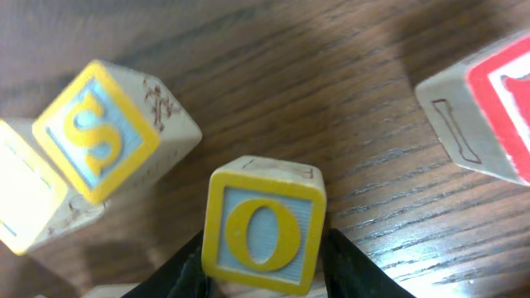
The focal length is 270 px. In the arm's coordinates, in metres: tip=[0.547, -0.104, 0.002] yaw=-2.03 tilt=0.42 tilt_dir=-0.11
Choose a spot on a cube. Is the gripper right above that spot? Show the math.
Cube: at (474, 96)
Where the gripper would land: (264, 244)
Offset right in the image ~ 0.051 m
Offset up in the image ~ 0.048 m
Image right, in the arm's axes = (cos(yaw), sin(yaw)) = (cos(-2.03), sin(-2.03)) = (-0.443, -0.896)
Image up, in the arm's axes = (-sin(yaw), cos(yaw)) = (0.896, -0.443)
Move = offset right * image right + offset up * image up = 0.051 * (-0.443, -0.896) + 0.048 * (0.896, -0.443) = (0.020, -0.067) m
Goal = tip + move = (0.547, -0.104) + (0.020, -0.067) = (0.567, -0.171) m
Length of the move = sqrt(0.020**2 + (-0.067)**2) = 0.070 m
Lined up (within 0.02 m)? 0.070 >= 0.02, so no
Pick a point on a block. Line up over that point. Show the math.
Block: at (266, 209)
Where the gripper would land: (264, 244)
Offset right in the image ~ 0.005 m
Offset up in the image ~ 0.020 m
Image right, in the arm's axes = (cos(yaw), sin(yaw)) = (cos(-2.03), sin(-2.03)) = (-0.443, -0.896)
Image up, in the arm's axes = (-sin(yaw), cos(yaw)) = (0.896, -0.443)
Move = offset right * image right + offset up * image up = 0.005 * (-0.443, -0.896) + 0.020 * (0.896, -0.443) = (0.016, -0.013) m
Goal = tip + move = (0.547, -0.104) + (0.016, -0.013) = (0.563, -0.117) m
Length of the move = sqrt(0.016**2 + (-0.013)**2) = 0.021 m
Lined up to begin with (within 0.02 m)? 0.021 >= 0.02, so no
